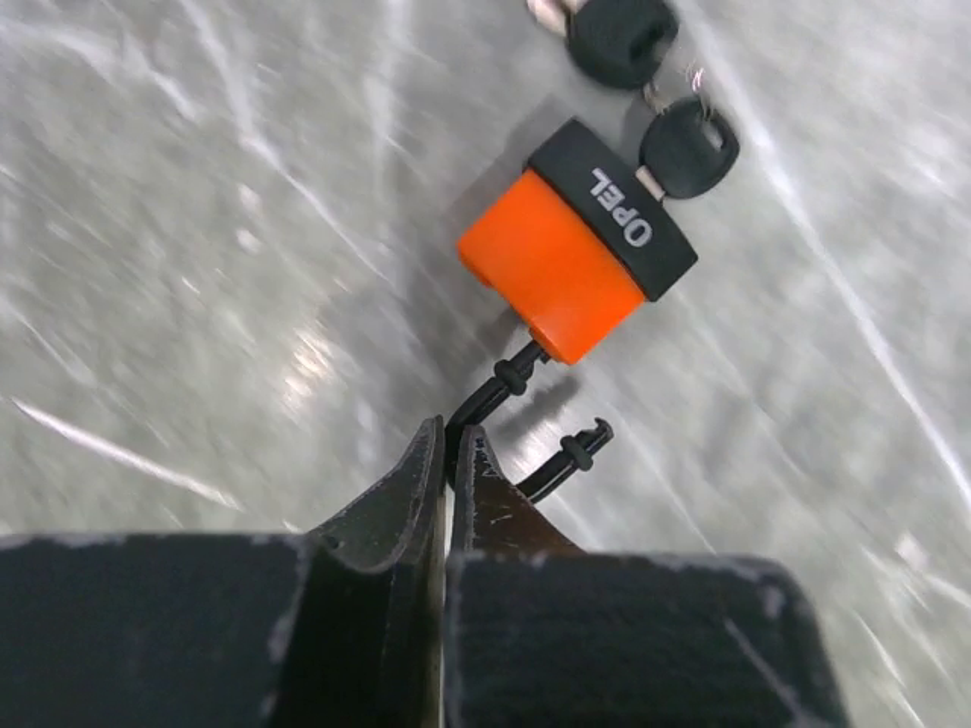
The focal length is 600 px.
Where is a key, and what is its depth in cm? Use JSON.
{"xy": [689, 144], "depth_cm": 14.7}
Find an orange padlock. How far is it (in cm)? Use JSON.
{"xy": [578, 246], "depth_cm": 13.9}
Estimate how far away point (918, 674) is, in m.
0.209
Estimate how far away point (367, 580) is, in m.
0.042
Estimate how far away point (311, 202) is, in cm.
15.3
